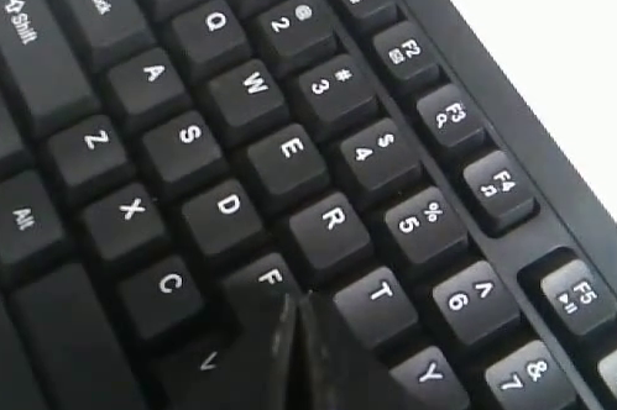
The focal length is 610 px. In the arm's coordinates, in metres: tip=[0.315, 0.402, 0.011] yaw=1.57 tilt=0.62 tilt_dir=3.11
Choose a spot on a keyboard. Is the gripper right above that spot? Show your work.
Keyboard: at (158, 121)
Going straight down, the gripper lands at: (295, 370)
Offset right in the picture ~ -0.032 m
Offset up in the picture ~ 0.054 m
Picture right, in the arm's axes = (cos(yaw), sin(yaw)) = (cos(1.57), sin(1.57)) = (0.001, 1.000)
Picture up, in the arm's axes = (-sin(yaw), cos(yaw)) = (-1.000, 0.001)
Move = offset right * picture right + offset up * picture up = -0.032 * (0.001, 1.000) + 0.054 * (-1.000, 0.001) = (-0.054, -0.032) m
Goal = tip + move = (0.315, 0.402) + (-0.054, -0.032) = (0.261, 0.370) m
Distance to move = sqrt((-0.054)**2 + (-0.032)**2) = 0.063 m
Lined up (within 0.02 m)? 0.063 >= 0.02, so no
